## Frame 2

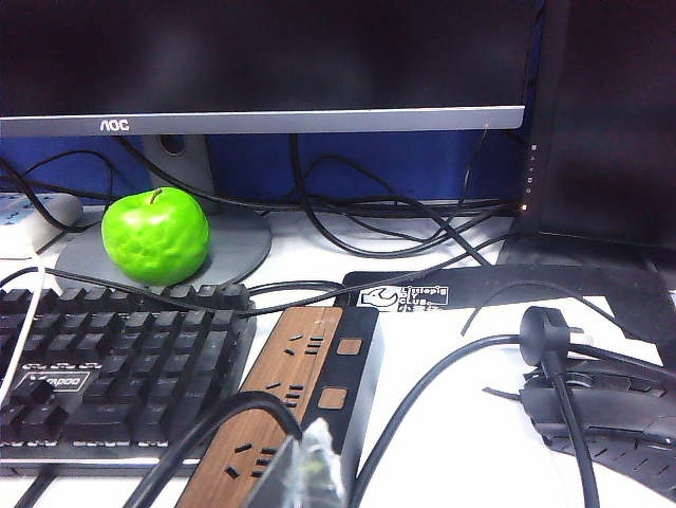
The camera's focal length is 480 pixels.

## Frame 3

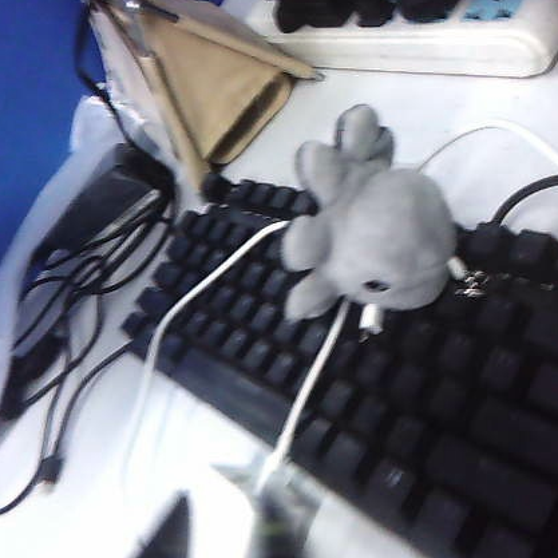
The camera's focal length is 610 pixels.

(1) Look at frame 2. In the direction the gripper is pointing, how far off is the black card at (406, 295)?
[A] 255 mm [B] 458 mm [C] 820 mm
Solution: [A]
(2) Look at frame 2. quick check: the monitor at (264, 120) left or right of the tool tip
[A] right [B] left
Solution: [B]
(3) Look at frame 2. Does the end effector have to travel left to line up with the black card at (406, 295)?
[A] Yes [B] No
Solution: [B]
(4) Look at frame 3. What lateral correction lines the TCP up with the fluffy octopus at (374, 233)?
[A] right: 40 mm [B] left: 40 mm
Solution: [A]
